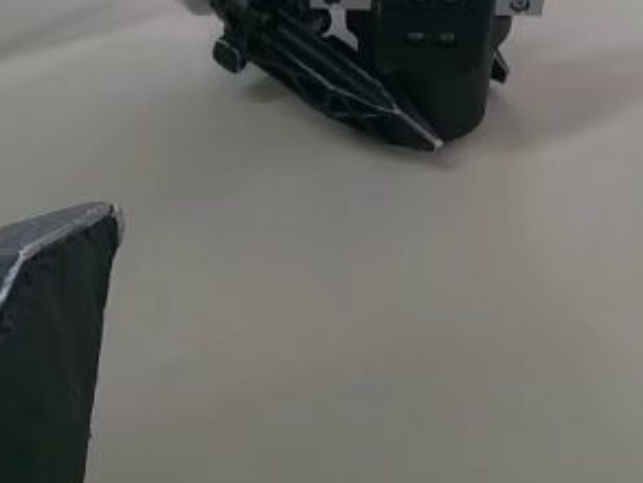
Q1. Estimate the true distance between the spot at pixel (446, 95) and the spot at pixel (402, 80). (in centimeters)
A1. 1.6

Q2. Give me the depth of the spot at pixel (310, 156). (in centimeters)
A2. 30.0

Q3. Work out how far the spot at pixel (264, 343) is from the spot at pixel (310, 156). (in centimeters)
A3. 7.9

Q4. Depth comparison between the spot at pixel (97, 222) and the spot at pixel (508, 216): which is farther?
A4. spot at pixel (508, 216)

